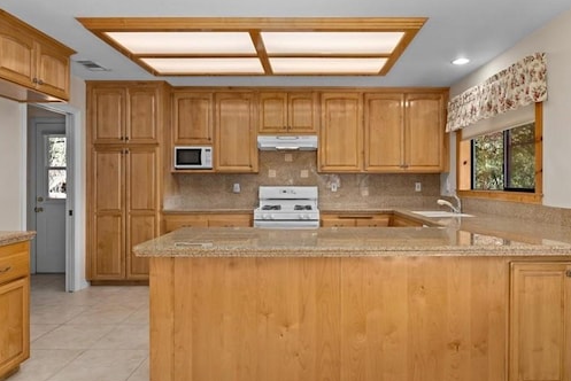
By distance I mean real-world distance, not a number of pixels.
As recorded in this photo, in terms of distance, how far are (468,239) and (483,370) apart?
66 centimetres

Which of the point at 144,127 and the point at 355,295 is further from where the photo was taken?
the point at 144,127

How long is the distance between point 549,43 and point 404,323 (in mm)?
2195

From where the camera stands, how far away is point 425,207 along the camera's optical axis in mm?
5146

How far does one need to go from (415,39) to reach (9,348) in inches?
133

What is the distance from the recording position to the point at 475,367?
6.77 feet

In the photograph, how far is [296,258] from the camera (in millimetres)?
2098

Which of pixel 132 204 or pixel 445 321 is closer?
pixel 445 321

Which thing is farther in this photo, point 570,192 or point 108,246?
point 108,246

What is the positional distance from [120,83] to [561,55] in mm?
4240

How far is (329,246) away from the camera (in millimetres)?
1975

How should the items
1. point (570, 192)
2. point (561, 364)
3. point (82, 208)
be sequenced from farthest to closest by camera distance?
point (82, 208)
point (570, 192)
point (561, 364)

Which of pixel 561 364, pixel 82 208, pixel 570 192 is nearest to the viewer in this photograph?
pixel 561 364

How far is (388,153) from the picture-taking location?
4909mm

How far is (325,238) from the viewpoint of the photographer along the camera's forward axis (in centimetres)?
221

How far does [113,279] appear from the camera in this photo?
4815 mm

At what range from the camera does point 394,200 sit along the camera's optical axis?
5.24 meters

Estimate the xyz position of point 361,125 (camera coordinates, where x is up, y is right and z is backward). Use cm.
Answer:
(77, 91, -490)

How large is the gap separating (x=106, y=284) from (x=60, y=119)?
89.4 inches

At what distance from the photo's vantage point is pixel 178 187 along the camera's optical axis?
5.35 metres

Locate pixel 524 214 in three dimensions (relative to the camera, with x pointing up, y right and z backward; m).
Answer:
(-0.18, 1.87, -3.14)

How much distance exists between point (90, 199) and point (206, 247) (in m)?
3.35

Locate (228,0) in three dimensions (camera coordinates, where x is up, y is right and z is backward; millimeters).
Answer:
(1158, -346, -2544)
